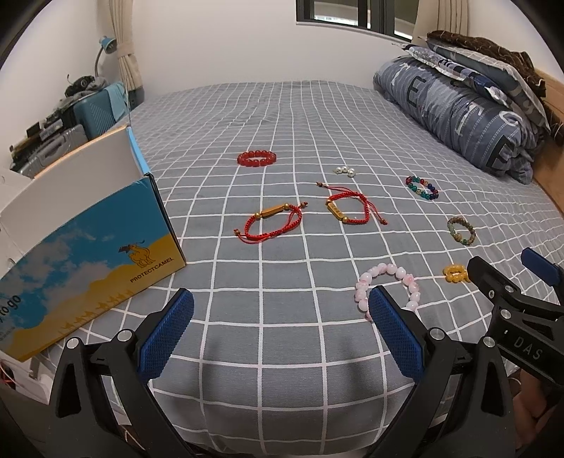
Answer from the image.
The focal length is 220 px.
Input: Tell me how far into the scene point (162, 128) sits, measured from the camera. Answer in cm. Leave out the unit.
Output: 66.1
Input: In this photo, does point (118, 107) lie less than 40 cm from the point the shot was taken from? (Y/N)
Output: N
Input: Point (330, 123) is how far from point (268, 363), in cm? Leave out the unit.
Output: 68.6
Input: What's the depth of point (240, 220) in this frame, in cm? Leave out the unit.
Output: 27.0
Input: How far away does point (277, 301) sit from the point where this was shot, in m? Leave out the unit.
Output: 0.190
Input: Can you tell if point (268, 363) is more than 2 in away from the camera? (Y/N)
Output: Y
